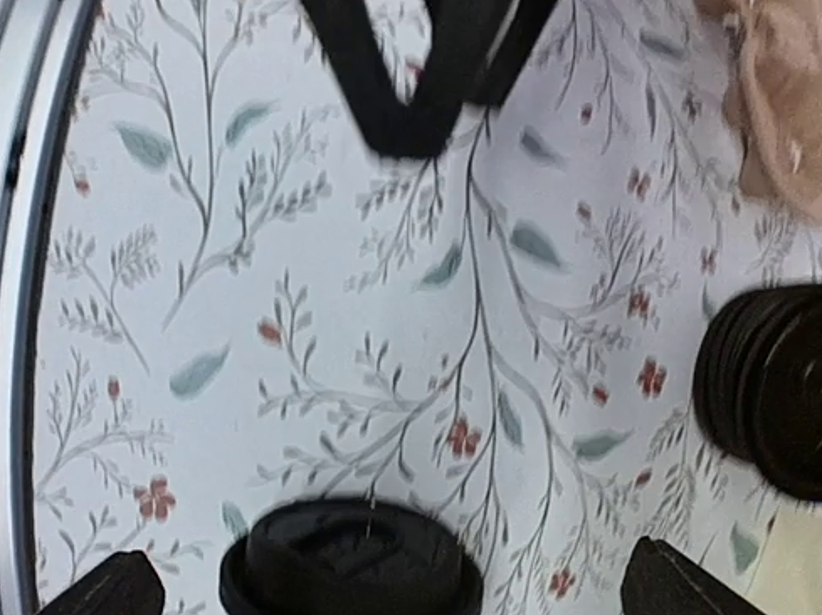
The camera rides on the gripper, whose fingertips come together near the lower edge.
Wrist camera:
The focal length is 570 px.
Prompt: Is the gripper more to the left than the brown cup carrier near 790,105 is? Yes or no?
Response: Yes.

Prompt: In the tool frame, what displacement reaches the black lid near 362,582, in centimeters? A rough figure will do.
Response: The gripper should go 1 cm left, 5 cm down and 4 cm forward.

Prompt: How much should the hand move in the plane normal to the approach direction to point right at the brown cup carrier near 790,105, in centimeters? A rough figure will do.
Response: Go 24 cm right and 8 cm up.

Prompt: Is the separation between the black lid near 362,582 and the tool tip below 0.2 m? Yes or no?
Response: Yes.

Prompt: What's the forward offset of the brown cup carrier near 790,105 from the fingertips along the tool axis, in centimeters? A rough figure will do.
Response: Around 22 cm forward.

